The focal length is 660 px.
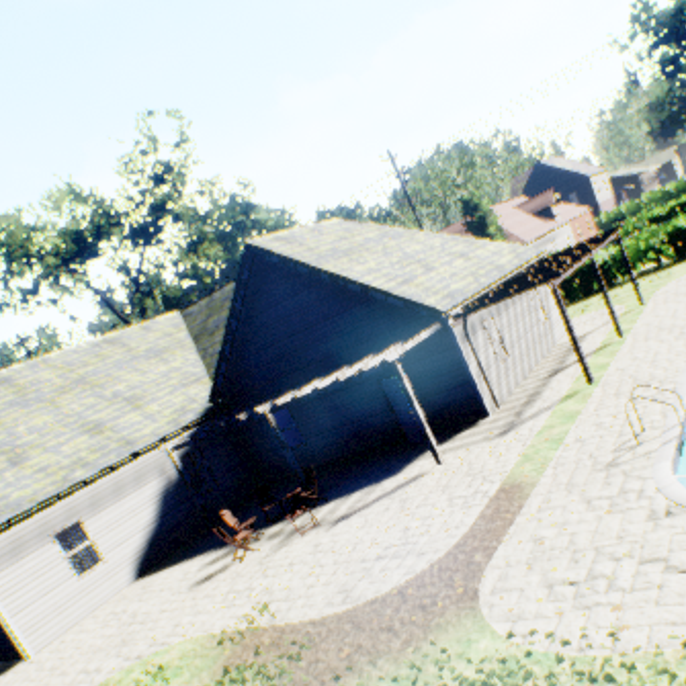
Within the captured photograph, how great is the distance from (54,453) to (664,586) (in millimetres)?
18428

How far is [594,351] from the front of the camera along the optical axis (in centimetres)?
2135

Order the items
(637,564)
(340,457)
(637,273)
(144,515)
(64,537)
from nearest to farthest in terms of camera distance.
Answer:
(637,564)
(64,537)
(144,515)
(340,457)
(637,273)

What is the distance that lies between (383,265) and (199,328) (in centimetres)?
1097

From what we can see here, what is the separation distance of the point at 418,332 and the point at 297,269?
4.26m

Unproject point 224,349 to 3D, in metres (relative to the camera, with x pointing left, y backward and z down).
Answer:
(4.00, -23.49, 0.37)

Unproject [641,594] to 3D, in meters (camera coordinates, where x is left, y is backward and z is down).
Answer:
(-3.68, -7.36, 3.09)

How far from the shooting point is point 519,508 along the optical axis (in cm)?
1167

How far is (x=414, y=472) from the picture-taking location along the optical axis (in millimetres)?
17346

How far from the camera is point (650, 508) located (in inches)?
367

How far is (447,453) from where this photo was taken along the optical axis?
17605mm

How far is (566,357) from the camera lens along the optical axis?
73.7 feet

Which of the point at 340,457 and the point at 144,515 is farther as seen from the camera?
the point at 340,457

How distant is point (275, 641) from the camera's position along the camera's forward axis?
434 inches

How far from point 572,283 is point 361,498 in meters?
22.8

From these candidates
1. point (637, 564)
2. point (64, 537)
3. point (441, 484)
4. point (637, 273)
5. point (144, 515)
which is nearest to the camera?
point (637, 564)

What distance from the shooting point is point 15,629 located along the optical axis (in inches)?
671

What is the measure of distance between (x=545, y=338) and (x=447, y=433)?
24.5 ft

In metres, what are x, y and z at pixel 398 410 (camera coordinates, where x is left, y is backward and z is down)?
(-1.83, -20.78, 2.24)

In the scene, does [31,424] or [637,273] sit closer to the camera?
[31,424]

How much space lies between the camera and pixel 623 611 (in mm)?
7220

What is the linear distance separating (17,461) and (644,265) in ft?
95.6

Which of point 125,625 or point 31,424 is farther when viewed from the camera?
point 31,424
